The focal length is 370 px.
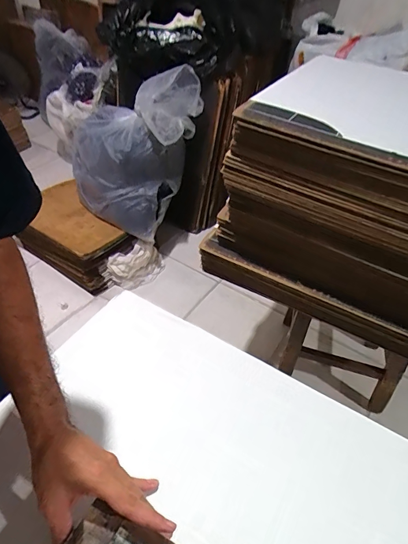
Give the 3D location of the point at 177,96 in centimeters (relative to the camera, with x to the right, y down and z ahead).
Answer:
(-11.8, -77.0, 162.4)

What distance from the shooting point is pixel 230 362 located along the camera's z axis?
59.7 centimetres

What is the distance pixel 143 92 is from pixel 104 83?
0.81m

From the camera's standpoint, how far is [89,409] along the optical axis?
1.746 ft

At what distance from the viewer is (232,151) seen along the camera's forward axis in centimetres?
80.5

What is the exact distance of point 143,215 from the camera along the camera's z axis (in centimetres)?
169.9

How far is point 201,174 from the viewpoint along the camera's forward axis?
194.7 centimetres

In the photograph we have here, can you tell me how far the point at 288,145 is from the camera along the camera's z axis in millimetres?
720

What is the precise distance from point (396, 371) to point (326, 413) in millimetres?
836

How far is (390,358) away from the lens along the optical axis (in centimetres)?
120.9

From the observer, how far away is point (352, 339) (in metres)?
1.59

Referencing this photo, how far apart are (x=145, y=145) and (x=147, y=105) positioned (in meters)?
0.16

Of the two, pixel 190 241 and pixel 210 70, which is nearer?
pixel 210 70

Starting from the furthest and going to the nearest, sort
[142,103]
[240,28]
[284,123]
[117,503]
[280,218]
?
[240,28]
[142,103]
[280,218]
[284,123]
[117,503]

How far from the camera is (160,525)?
14.25 inches

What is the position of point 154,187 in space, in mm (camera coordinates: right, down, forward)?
(-229, -388, 1696)

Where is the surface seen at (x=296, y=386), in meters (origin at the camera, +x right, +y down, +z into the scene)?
(0.140, 0.174, 0.563)

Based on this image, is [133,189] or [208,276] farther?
[208,276]

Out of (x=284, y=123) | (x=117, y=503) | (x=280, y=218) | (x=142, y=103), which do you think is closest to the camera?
(x=117, y=503)

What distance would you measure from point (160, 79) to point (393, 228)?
117.5 centimetres

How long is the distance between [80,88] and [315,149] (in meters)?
2.04

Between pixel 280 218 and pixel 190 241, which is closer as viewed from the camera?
pixel 280 218

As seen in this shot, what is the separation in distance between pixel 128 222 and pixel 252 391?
132.3 centimetres
